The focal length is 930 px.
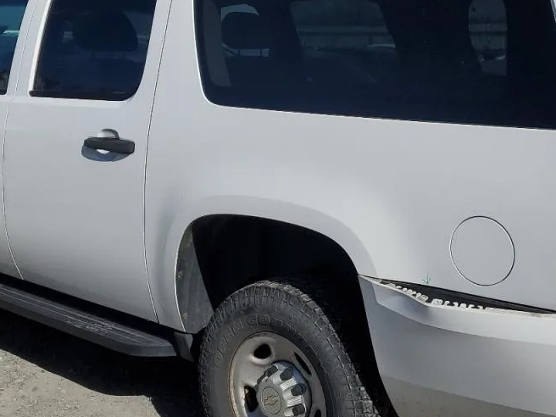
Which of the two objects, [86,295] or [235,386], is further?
[86,295]

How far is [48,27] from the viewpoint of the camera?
14.1ft

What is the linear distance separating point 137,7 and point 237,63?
68 centimetres

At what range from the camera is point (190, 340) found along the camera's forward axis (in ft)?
12.2

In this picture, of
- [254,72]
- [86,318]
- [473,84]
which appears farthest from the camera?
[86,318]

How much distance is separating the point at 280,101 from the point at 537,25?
0.97 m

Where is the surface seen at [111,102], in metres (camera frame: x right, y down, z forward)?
(-0.68, -0.43, 3.82)

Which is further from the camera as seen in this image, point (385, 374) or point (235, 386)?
point (235, 386)

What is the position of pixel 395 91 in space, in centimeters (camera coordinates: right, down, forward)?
(37, -37, 292)

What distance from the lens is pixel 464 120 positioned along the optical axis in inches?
107

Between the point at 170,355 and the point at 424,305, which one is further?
the point at 170,355

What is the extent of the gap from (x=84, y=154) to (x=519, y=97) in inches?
76.3

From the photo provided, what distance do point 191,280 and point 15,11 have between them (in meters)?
1.79

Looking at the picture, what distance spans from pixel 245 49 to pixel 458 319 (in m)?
1.35

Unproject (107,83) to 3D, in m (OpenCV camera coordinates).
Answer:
(-0.71, -0.52, 3.91)

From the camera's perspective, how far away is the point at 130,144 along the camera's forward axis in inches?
144

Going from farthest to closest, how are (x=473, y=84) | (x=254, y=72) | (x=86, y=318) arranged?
1. (x=86, y=318)
2. (x=254, y=72)
3. (x=473, y=84)

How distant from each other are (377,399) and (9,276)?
2.30 meters

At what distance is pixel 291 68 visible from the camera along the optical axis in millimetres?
3274

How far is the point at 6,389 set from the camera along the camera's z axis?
4539mm

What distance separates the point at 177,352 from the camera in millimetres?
3802

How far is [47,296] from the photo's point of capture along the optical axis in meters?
4.45

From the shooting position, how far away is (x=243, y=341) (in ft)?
11.3
